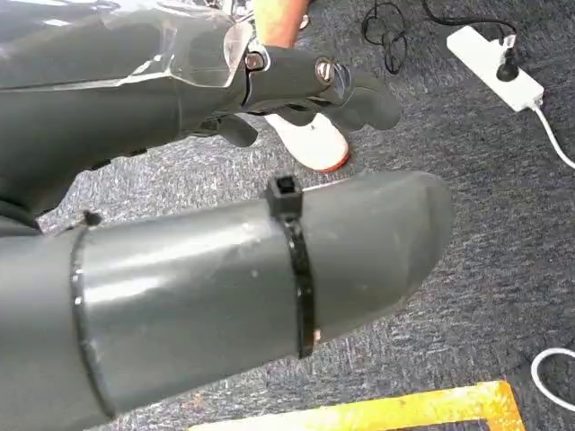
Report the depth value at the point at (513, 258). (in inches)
Approx. 21.9 in
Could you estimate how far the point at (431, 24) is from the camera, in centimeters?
Approx. 77.6 cm
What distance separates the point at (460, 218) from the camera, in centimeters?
Approx. 60.8 cm
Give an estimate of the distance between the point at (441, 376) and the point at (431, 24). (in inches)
Approx. 26.0 in
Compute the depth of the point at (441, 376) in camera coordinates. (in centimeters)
Approx. 53.8 cm
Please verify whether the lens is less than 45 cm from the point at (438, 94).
No
